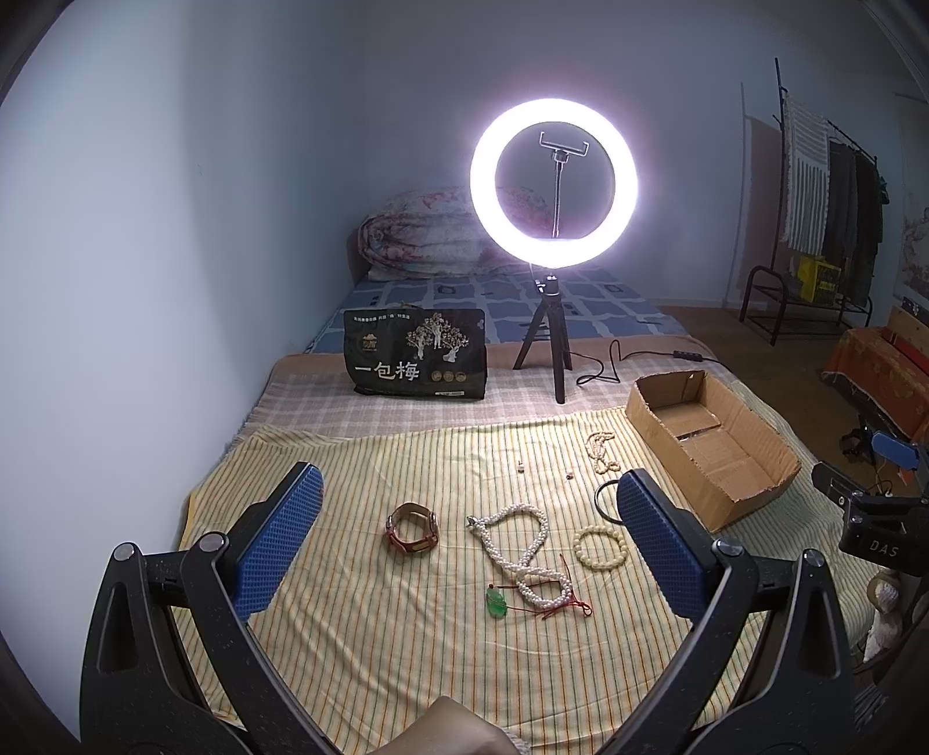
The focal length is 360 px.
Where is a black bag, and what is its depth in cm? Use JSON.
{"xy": [416, 360], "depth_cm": 57.6}
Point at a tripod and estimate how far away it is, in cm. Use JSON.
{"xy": [554, 324], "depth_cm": 57.1}
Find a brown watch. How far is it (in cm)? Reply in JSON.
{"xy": [412, 527], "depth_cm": 37.3}
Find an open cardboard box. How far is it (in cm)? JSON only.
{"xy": [742, 430], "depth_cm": 42.6}
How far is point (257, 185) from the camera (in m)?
0.549
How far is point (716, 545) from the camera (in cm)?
6.2
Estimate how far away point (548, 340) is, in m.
0.813
